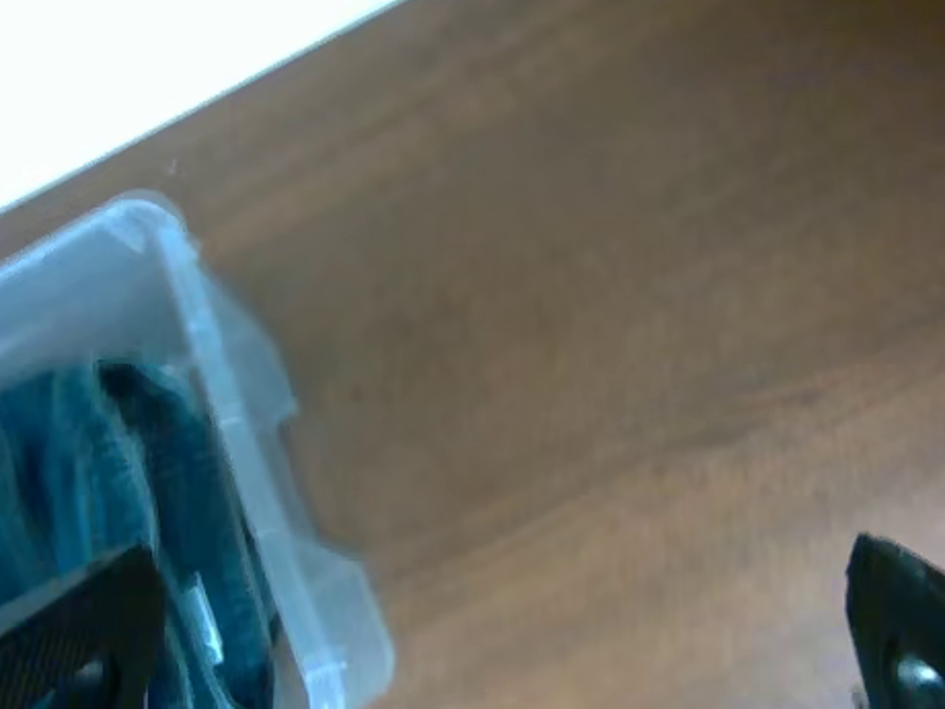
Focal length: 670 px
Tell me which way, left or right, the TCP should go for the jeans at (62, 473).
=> Left for the jeans at (62, 473).
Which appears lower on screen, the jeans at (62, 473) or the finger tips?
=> In the image, the finger tips appear lower than the jeans at (62, 473).
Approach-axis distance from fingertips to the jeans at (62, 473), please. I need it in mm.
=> 174 millimeters along the approach axis.
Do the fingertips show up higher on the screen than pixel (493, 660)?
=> Yes.
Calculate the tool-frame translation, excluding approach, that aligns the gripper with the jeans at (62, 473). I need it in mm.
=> Move the gripper 190 millimeters left and 110 millimeters down.
